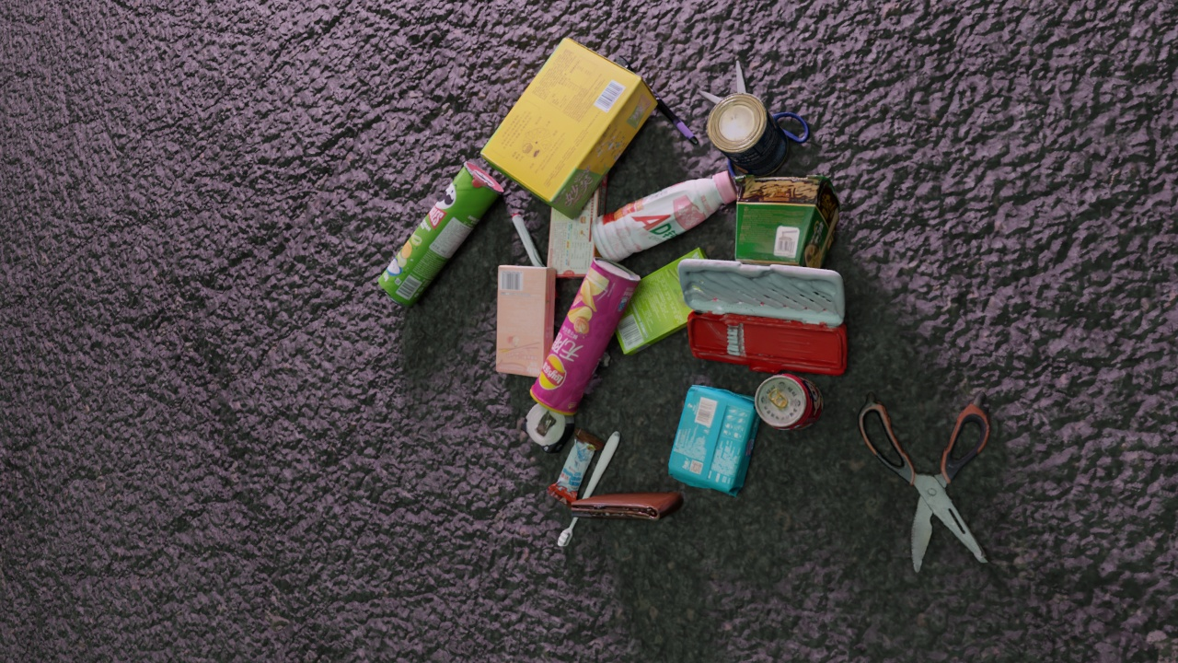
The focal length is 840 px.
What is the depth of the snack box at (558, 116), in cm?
118.6
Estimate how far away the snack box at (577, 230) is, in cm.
121.0
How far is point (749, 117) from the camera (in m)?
1.11
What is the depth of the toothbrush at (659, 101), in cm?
118.1
